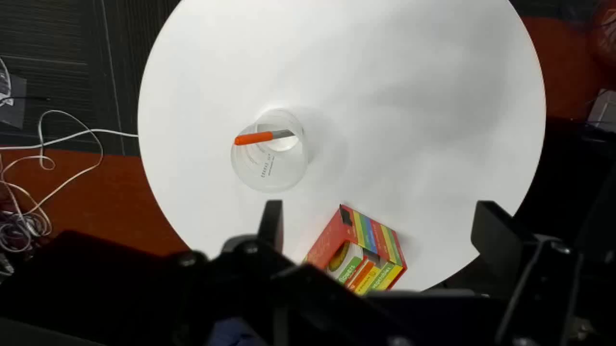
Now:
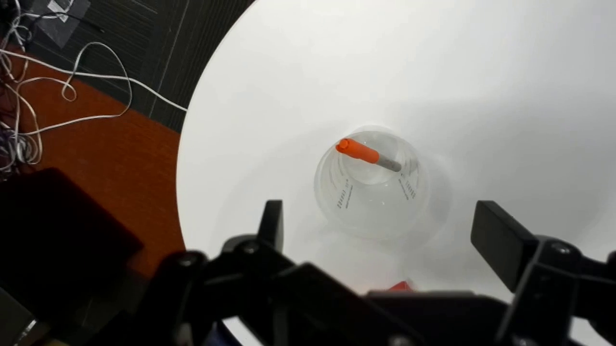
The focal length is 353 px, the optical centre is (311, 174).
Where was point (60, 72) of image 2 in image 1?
[31, 148]
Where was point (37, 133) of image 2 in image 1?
[38, 208]
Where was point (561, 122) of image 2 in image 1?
[389, 56]
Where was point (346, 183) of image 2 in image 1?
[267, 156]
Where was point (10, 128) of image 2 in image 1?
[14, 212]
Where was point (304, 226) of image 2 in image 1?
[258, 196]
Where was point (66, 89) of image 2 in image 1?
[43, 161]
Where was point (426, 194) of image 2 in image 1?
[326, 140]
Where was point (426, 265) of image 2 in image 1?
[350, 187]
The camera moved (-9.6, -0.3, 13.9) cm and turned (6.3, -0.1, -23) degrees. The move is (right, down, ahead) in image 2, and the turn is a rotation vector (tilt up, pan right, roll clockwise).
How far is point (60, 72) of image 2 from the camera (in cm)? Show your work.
Match in image 1: (31, 148)
Lens distortion: small
Without the rotation = (31, 148) rotated by (-6.3, 0.1, 23) degrees = (61, 81)
Disparity in y = 81 - 72 = 9 px, too small to triangulate
Estimated depth ≈ 124.9 cm
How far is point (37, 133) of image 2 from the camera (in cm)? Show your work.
Match in image 1: (38, 208)
Lens distortion: small
Without the rotation = (38, 208) rotated by (-6.3, 0.1, 23) degrees = (40, 137)
Disparity in y = 137 - 133 = 4 px, too small to triangulate
Estimated depth ≈ 135.2 cm
